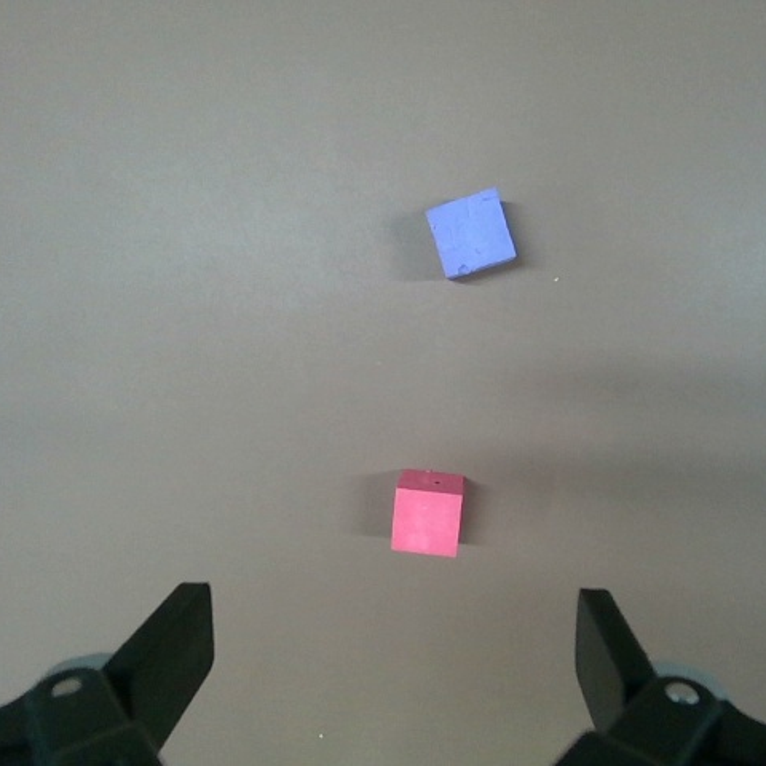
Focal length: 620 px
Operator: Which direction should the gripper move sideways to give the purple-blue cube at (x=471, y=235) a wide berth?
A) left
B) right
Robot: A)
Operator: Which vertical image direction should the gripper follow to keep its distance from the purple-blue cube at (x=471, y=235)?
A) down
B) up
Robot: A)
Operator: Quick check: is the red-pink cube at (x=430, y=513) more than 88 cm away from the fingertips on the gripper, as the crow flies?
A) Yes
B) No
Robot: B)
